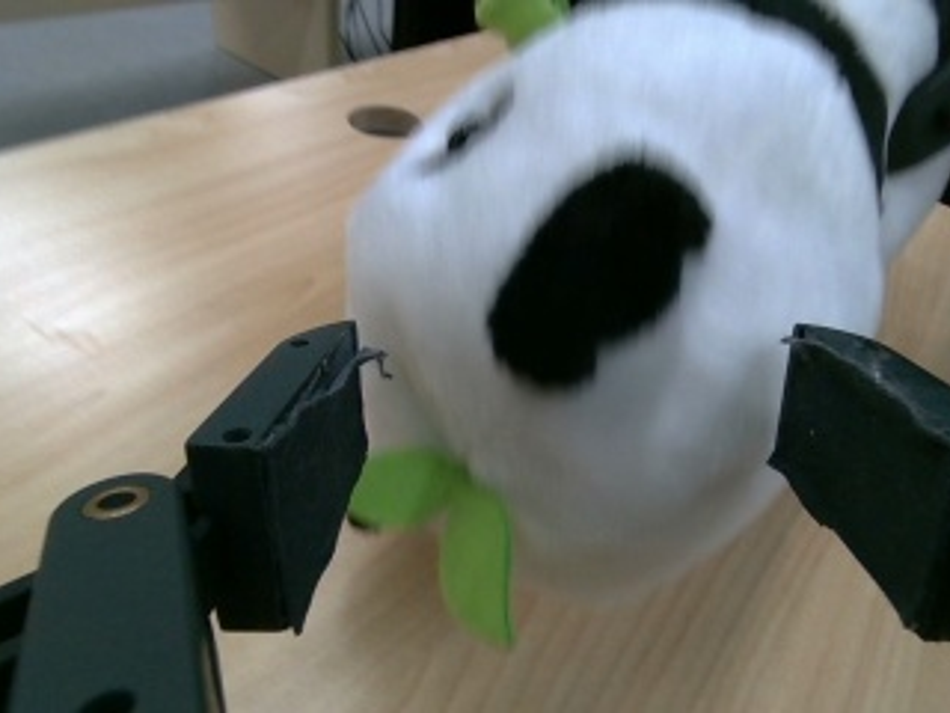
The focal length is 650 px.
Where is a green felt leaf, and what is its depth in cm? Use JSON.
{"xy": [408, 479], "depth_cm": 14.9}
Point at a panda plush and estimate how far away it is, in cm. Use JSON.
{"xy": [639, 206], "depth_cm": 12.3}
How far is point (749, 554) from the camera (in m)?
0.226
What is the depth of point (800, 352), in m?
0.096
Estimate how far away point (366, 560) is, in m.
0.202
